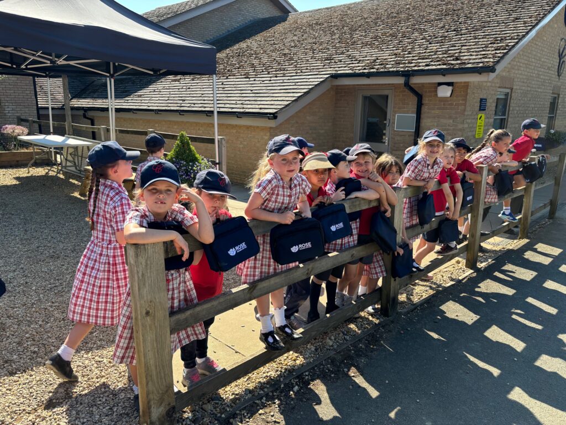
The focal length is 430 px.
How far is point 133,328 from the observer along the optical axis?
2393mm

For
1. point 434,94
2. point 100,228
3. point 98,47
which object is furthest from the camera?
point 434,94

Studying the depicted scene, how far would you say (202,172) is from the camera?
281cm

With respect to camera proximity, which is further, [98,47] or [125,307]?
[98,47]

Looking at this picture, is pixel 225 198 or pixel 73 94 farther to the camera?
pixel 73 94

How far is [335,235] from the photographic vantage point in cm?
327

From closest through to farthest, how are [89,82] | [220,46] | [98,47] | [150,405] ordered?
[150,405], [98,47], [220,46], [89,82]

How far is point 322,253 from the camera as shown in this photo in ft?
10.4

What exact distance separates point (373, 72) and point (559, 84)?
26.8 feet

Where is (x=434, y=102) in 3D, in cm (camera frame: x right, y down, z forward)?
(336, -244, 957)

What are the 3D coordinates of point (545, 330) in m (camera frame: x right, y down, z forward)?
(2.40, 1.07, 3.93)

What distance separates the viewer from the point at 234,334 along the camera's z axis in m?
3.75

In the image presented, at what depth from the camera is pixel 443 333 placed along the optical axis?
383 cm

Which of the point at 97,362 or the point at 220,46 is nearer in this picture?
the point at 97,362

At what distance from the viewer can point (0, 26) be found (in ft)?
16.8

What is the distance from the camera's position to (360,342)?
3.66 m

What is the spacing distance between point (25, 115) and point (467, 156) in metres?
16.4

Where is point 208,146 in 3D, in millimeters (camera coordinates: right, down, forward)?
(-2034, -1779, 11688)

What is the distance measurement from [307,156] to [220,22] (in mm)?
18249

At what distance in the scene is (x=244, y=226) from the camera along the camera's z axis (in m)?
2.68

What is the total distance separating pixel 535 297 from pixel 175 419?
3944mm

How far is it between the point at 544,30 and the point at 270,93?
7.74 metres

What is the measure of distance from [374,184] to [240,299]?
156 cm
